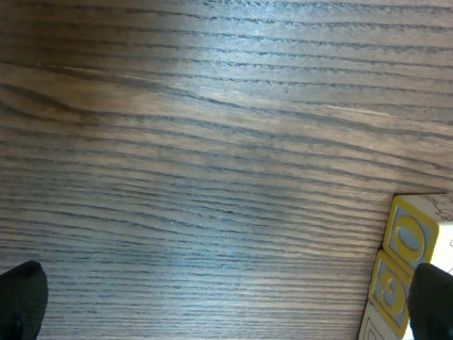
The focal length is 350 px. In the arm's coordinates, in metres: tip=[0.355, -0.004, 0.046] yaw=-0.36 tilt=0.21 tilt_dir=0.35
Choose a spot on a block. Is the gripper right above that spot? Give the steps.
Block: at (442, 233)
Spot straight below the gripper: (200, 199)
Offset right in the image: about 0.092 m
Offset up in the image: about -0.007 m
Image right, in the arm's axes = (cos(yaw), sin(yaw)) = (cos(-0.36), sin(-0.36)) = (0.936, -0.352)
Image up, in the arm's axes = (-sin(yaw), cos(yaw)) = (0.352, 0.936)
Move = offset right * image right + offset up * image up = 0.092 * (0.936, -0.352) + (-0.007) * (0.352, 0.936) = (0.084, -0.039) m
New position = tip + move = (0.355, -0.004) + (0.084, -0.039) = (0.439, -0.043) m
Distance to move = sqrt(0.084^2 + (-0.039)^2) = 0.093 m
Lined up (within 0.02 m)? 0.093 >= 0.02, so no
